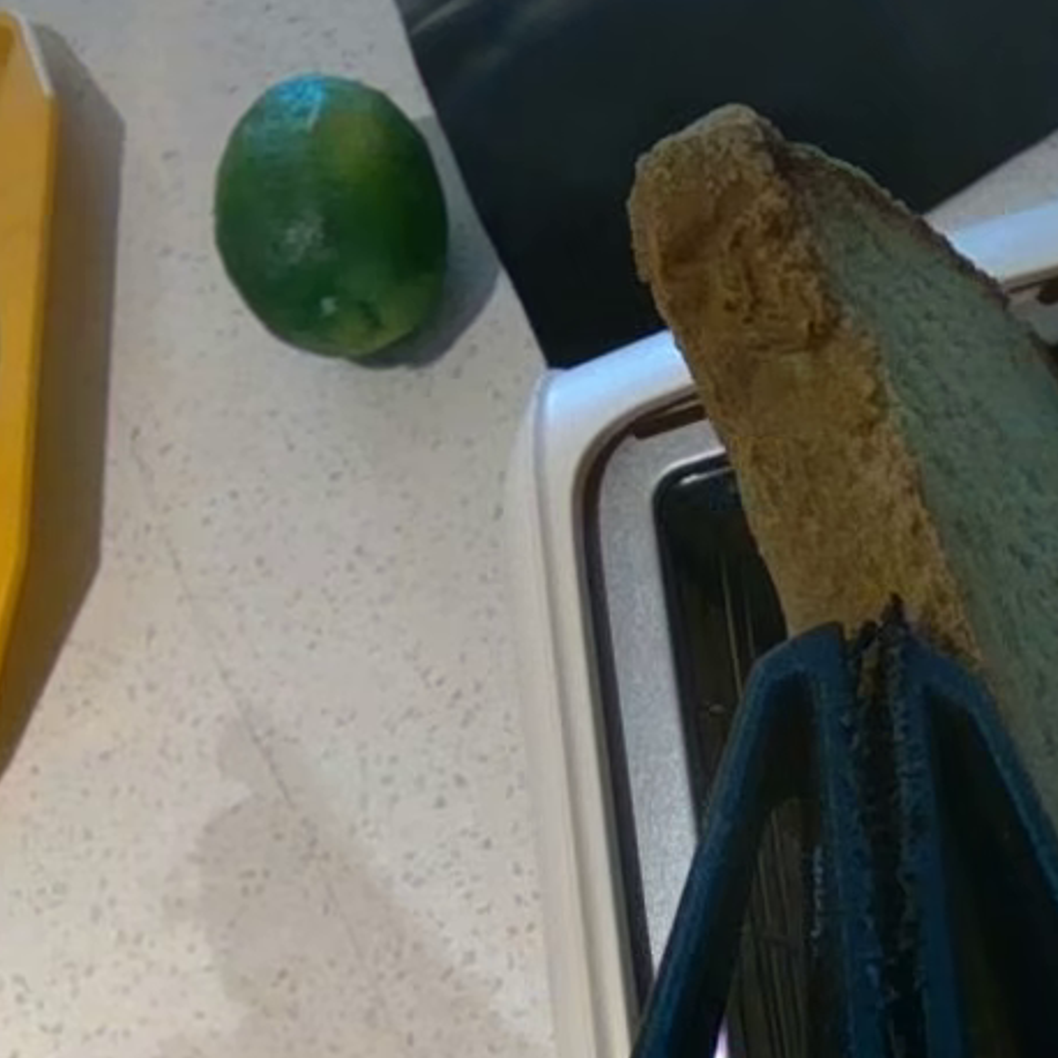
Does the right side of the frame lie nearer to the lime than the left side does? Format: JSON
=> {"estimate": "no"}
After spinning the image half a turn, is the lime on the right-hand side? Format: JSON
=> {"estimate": "yes"}
